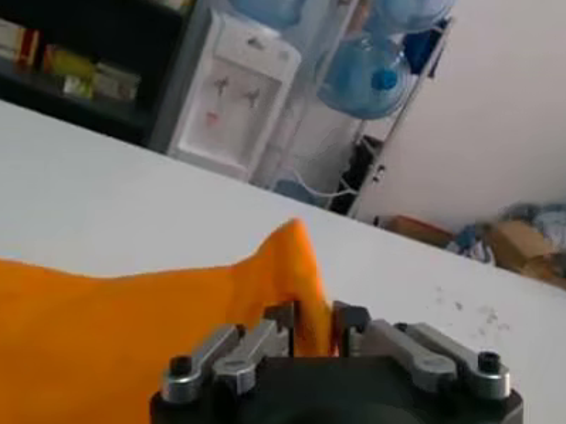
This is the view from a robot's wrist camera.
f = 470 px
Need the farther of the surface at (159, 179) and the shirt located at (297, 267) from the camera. Probably the surface at (159, 179).
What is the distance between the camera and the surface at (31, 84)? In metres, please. It's about 1.444 m away.
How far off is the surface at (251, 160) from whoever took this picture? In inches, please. About 62.6 in.
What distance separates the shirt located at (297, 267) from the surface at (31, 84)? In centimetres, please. It comes to 147.8 cm.
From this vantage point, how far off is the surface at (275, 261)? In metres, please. It's roughly 0.278 m from the lens.
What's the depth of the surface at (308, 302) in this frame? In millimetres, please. The camera is 251 mm from the surface at (308, 302).
